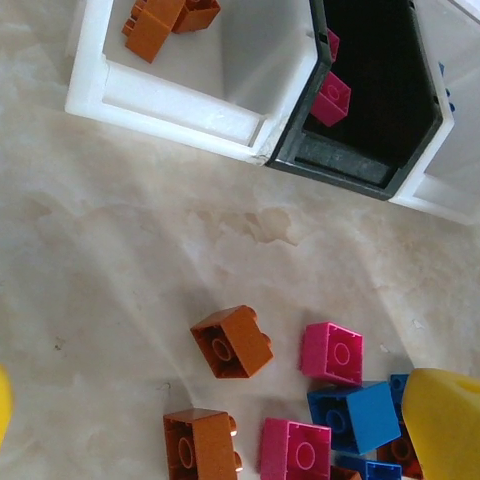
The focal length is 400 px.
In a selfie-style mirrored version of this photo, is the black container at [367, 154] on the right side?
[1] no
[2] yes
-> 1
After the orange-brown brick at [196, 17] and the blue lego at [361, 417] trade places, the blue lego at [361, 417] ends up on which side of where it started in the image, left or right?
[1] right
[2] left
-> 2
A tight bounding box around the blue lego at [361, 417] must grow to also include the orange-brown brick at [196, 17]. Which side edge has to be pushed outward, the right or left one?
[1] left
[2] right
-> 1
